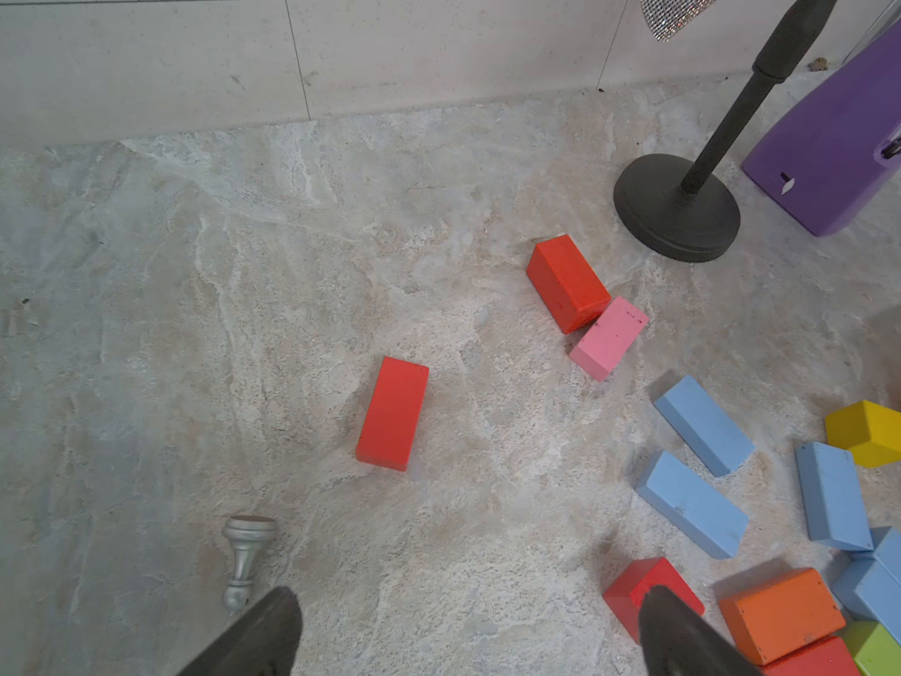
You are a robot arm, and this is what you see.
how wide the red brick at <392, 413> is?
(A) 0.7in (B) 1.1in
B

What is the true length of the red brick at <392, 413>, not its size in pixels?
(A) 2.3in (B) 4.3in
A

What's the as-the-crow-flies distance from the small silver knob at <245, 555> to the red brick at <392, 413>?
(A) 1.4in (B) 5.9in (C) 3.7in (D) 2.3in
C

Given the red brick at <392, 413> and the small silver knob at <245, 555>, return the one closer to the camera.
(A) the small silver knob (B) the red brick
A

